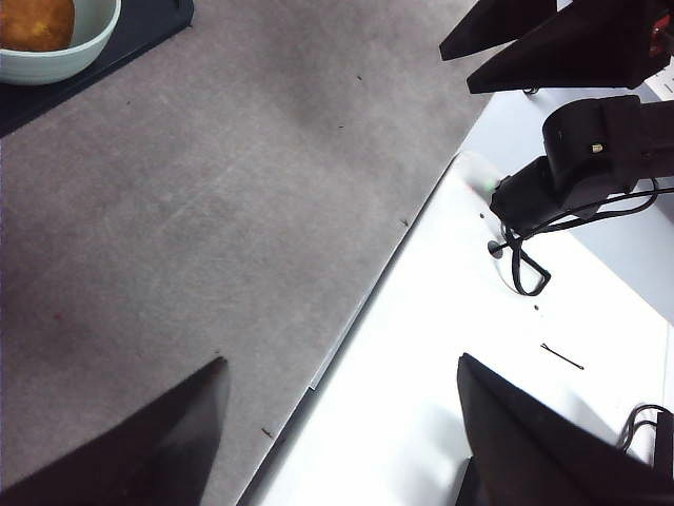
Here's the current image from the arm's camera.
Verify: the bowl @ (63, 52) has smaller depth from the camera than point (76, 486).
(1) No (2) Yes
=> 1
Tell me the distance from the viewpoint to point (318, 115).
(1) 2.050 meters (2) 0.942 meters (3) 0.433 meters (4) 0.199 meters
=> 3
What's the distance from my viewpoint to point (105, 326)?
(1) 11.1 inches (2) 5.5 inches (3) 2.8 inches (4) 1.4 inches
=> 1
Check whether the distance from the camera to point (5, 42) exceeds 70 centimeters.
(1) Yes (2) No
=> 2
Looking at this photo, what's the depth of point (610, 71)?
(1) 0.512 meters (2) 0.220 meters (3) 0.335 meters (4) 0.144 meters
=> 2
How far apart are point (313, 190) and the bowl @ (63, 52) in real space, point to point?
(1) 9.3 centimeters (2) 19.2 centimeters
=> 2
